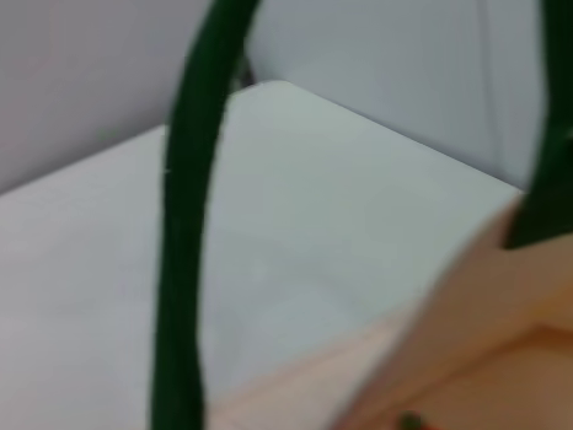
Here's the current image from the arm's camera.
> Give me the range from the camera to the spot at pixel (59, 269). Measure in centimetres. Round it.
Roughly 60 cm.
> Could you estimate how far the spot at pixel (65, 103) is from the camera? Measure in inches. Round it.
I'd estimate 30 in.
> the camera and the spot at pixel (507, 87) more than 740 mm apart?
no
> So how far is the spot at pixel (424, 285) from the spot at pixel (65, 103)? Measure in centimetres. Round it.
I'd say 45 cm.
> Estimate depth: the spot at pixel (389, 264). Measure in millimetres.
I'd estimate 504 mm.
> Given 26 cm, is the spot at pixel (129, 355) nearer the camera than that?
no
